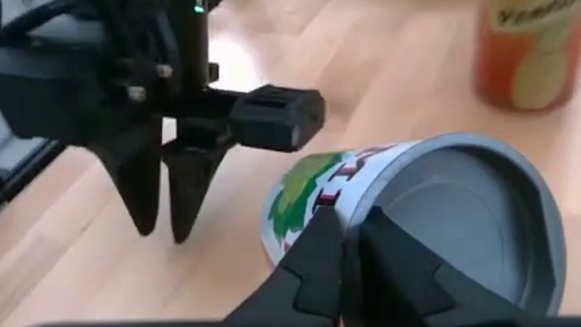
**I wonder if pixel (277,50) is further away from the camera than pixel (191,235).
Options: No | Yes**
Yes

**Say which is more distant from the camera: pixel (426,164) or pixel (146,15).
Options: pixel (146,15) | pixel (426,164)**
pixel (146,15)

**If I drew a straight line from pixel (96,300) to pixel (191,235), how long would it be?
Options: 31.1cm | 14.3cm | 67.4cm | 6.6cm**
6.6cm

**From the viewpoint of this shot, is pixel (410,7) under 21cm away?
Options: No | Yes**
No

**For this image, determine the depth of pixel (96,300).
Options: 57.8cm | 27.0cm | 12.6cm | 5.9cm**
27.0cm

